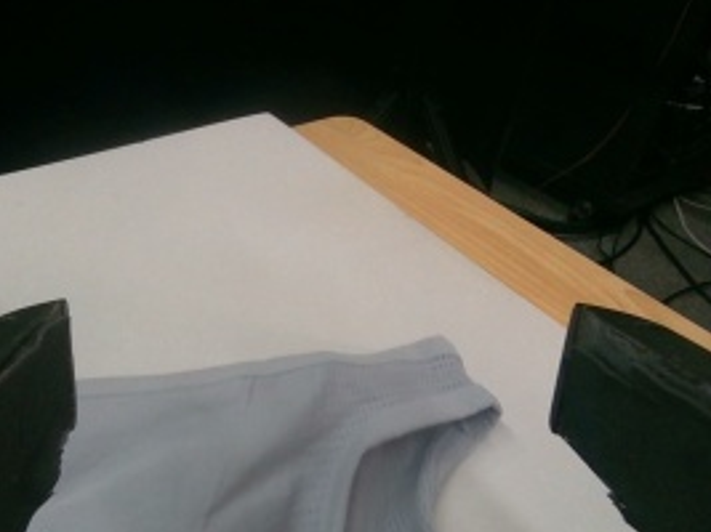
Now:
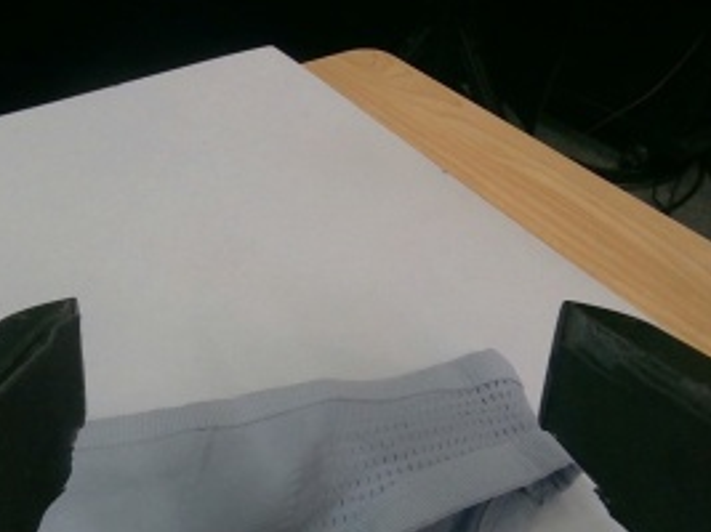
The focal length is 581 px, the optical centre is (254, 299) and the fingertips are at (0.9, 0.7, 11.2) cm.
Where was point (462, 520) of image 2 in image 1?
[422, 447]
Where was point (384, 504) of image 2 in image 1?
[367, 425]
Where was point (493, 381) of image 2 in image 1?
[441, 356]
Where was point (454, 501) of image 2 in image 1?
[413, 423]
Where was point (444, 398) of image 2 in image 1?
[405, 365]
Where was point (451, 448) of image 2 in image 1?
[410, 395]
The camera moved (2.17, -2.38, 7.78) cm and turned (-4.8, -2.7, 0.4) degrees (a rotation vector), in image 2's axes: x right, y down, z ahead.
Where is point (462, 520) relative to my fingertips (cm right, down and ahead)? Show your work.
Match in image 1: (422, 447)
Lens distortion: small
Corrected for the turn = (422, 447) rotated by (4.8, 2.7, -0.4) degrees = (450, 397)
Shift in y = 397 - 520 = -123 px
Pixels from centre = 397 - 299 = 98 px
Depth = (focal length × move down - pixels from centre × move ahead) / shift = (581 × (-2.38) - 98 × 7.78) / (-123) = (-1382.78 - 762.44) / (-123) = -2145.22 / (-123) = 17.4 cm
Right of the camera = (x - centre x) × depth / focal length = (462 - 254) × 17.4 / 581 = 6.2 cm
Down from the camera = (y - centre y) × depth / focal length = (520 - 299) × 17.4 / 581 = 6.6 cm
From the fingertips = (right, down, depth) - fingertips = (6.2, 6.6, 17.4) - (0.9, 0.7, 11.2) = (5.3, 5.9, 6.2) cm
Is that point where the fingertips would close? no
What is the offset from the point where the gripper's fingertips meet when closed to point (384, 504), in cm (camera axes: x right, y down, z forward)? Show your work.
Match in image 1: (367, 425)
Lens distortion: small
Corrected for the turn = (367, 425) rotated by (4.8, 2.7, -0.4) degrees = (395, 375)
Shift in y = 375 - 504 = -129 px
Pixels from centre = 375 - 299 = 76 px
Depth = (focal length × move down - pixels from centre × move ahead) / shift = (581 × (-2.38) - 76 × 7.78) / (-129) = (-1382.78 - 591.28) / (-129) = -1974.06 / (-129) = 15.3 cm
Right of the camera = (x - centre x) × depth / focal length = (384 - 254) × 15.3 / 581 = 3.4 cm
Down from the camera = (y - centre y) × depth / focal length = (504 - 299) × 15.3 / 581 = 5.4 cm
From the fingertips = (right, down, depth) - fingertips = (3.4, 5.4, 15.3) - (0.9, 0.7, 11.2) = (2.5, 4.7, 4.1) cm
Is that point where the fingertips would close? no
